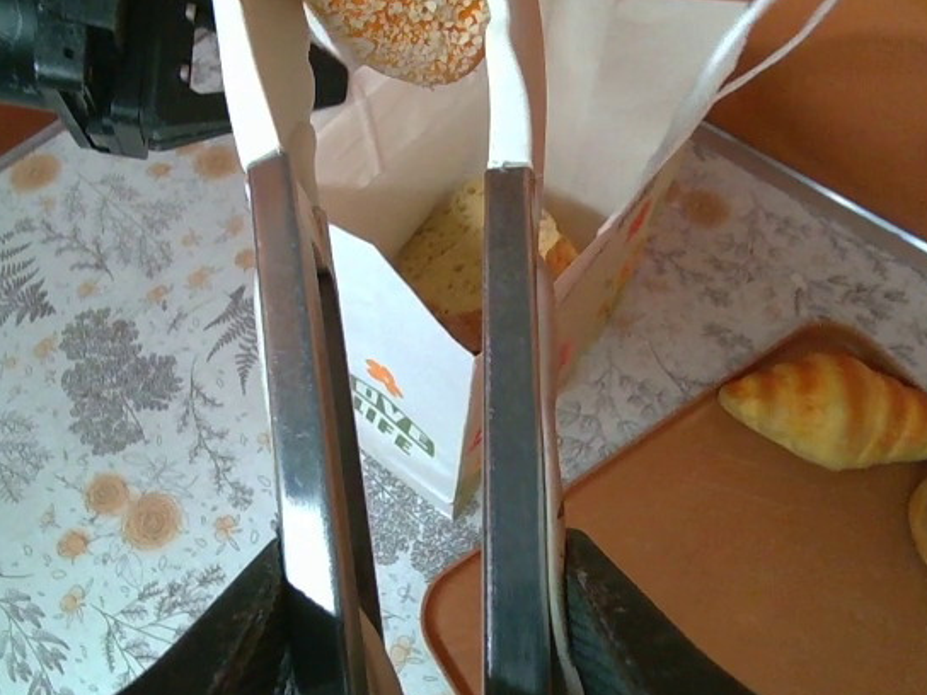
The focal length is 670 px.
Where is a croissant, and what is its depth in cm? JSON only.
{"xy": [837, 411], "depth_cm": 41.5}
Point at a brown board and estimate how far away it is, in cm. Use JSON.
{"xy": [714, 585], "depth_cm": 41.3}
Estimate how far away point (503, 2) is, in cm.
10.2
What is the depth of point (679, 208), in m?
0.555
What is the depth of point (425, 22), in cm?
12.1
